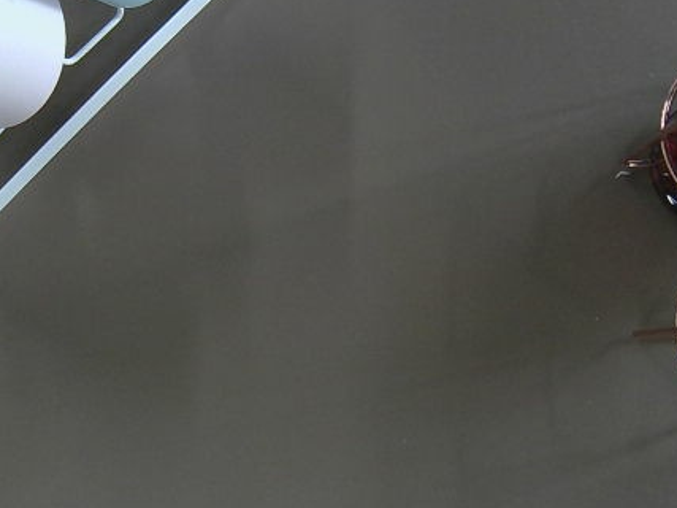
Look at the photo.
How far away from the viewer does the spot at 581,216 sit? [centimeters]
39.5cm from the camera.
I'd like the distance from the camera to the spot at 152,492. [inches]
15.3in.
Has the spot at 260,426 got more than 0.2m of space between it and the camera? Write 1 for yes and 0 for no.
1
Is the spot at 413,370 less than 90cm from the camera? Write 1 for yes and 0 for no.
1
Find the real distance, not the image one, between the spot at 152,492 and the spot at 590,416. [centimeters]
About 23.5cm, straight-line.
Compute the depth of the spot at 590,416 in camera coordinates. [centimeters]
38.2cm from the camera.
